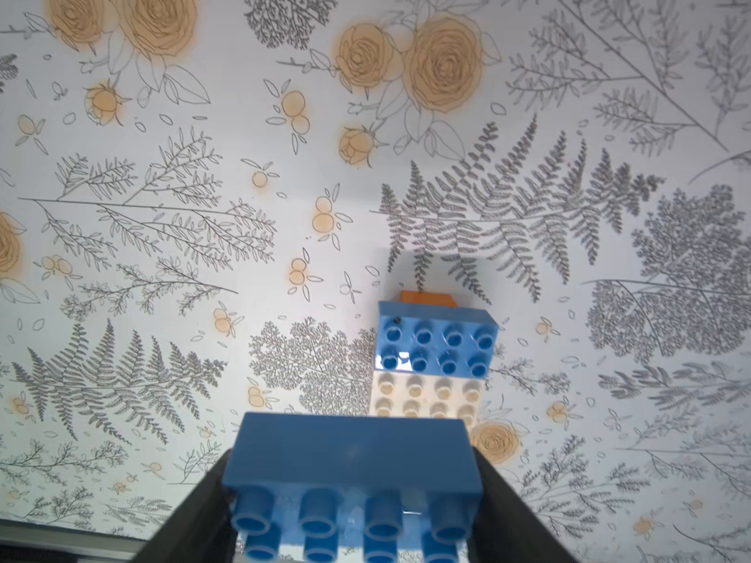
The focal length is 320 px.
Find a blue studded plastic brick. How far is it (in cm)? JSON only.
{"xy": [306, 489], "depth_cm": 7.5}
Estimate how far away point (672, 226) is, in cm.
18.4
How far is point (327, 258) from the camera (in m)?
0.195
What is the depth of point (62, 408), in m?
0.239
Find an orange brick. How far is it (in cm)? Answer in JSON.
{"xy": [415, 297], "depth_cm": 19.9}
